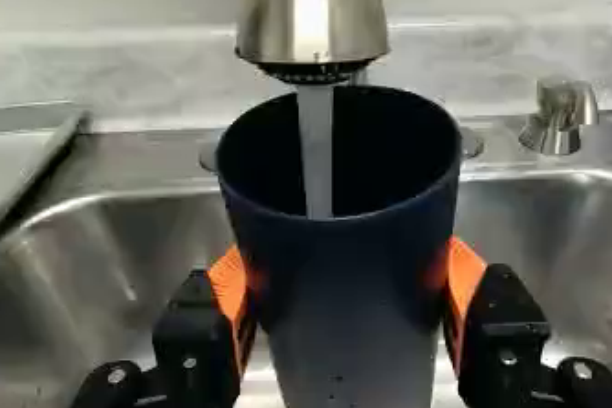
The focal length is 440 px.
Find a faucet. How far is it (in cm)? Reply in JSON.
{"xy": [567, 103], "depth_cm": 37.2}
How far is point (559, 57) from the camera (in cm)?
45.1
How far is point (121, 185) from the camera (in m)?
0.37
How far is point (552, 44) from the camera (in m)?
0.44
